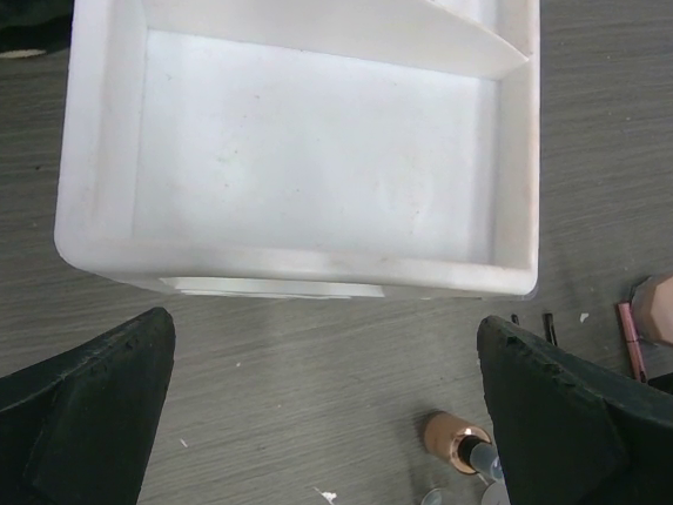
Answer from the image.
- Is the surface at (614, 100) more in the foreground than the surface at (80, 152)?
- no
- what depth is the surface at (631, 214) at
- 0.498 meters
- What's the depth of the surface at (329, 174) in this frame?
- 0.208 meters
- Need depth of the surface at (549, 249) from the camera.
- 0.470 meters
